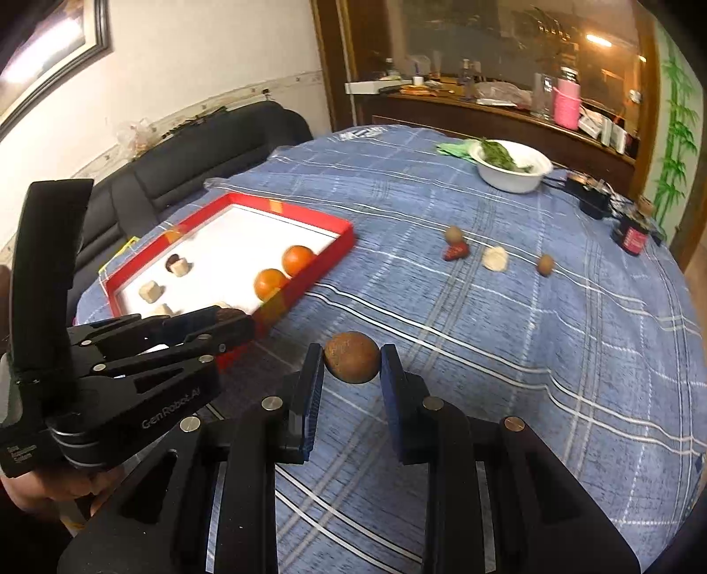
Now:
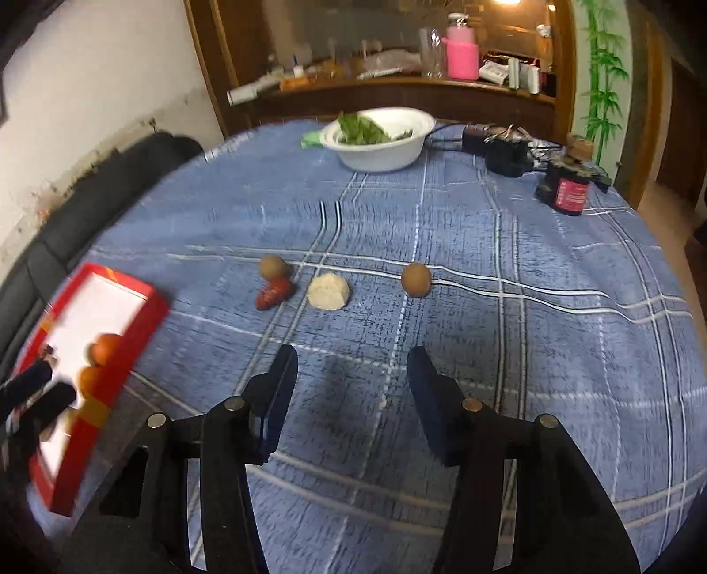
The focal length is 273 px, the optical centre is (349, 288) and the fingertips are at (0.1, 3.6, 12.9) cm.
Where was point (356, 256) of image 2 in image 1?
[504, 243]
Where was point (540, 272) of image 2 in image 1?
[610, 281]
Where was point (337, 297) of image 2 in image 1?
[502, 263]
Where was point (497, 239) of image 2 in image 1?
[587, 255]
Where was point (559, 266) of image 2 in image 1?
[621, 280]
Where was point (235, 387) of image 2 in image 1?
[434, 303]
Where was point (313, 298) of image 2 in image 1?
[485, 260]
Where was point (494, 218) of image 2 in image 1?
[586, 241]
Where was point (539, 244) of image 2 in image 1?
[611, 264]
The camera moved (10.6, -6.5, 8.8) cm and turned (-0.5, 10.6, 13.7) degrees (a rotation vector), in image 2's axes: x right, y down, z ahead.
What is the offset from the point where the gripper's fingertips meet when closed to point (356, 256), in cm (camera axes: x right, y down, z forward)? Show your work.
In image 1: (504, 243)
Lens distortion: too large to triangulate
Depth ≈ 22.1 cm
Right of the camera = (x - centre x) × depth / focal length = (356 - 349) × 22.1 / 273 = 0.6 cm
Down from the camera = (y - centre y) × depth / focal length = (256 - 288) × 22.1 / 273 = -2.6 cm
Offset = (right, down, depth) - fingertips = (0.6, -2.6, 22.1) - (0.1, 3.6, 12.9) = (0.5, -6.2, 9.2) cm
Is that point where the fingertips would close? no
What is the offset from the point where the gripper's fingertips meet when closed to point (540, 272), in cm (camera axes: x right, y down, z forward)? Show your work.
In image 1: (610, 281)
Lens distortion: too large to triangulate
Depth ≈ 17.3 cm
Right of the camera ≈ 14.8 cm
Down from the camera ≈ -1.2 cm
Offset = (right, down, depth) - fingertips = (14.8, -1.2, 17.3) - (0.1, 3.6, 12.9) = (14.7, -4.8, 4.4) cm
Is that point where the fingertips would close? no
